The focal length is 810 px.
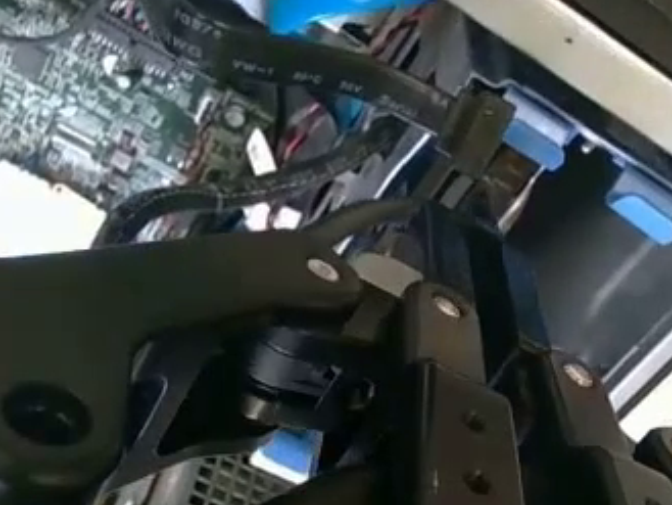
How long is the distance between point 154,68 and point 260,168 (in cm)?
6.6

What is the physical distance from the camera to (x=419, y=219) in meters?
0.16

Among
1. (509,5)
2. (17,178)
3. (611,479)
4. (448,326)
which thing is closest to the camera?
(611,479)

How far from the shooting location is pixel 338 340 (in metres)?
0.11

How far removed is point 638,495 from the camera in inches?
3.66

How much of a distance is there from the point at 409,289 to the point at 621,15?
61 mm

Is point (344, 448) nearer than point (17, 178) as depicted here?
Yes

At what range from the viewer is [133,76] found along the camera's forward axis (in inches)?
12.23

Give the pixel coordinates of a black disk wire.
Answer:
(483,133)

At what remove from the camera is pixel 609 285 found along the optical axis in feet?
0.69

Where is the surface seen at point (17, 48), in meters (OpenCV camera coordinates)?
(-0.114, -0.073, 0.311)

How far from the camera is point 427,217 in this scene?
157mm

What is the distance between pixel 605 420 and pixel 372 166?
0.10 metres

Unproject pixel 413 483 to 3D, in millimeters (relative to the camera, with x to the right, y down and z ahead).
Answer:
(8, 24, 82)

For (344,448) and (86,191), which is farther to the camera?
(86,191)

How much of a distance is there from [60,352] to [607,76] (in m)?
0.10

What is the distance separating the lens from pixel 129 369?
8.2 centimetres

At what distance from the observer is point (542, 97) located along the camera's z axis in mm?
159
